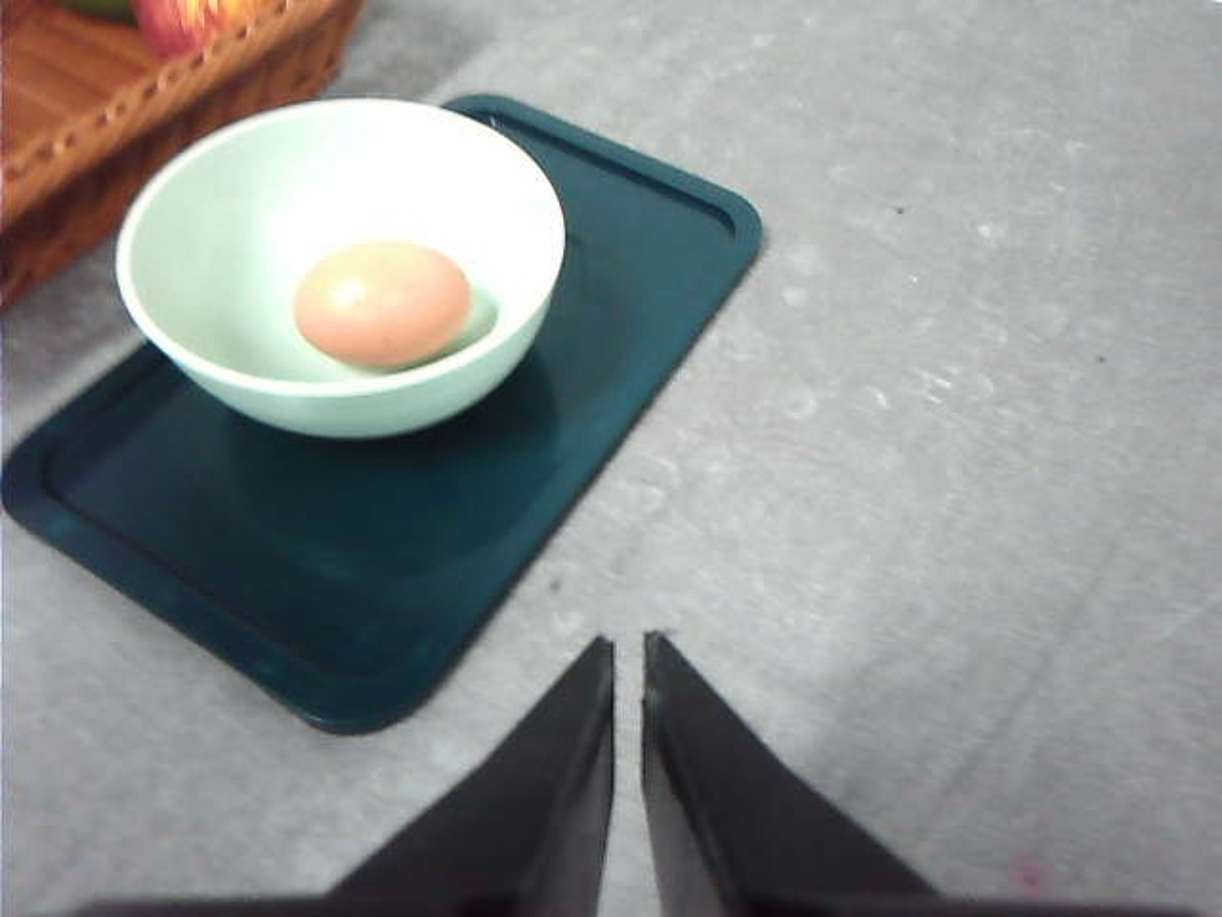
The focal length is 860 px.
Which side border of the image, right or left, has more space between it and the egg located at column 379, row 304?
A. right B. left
A
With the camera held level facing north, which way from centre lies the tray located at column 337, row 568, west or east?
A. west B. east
A
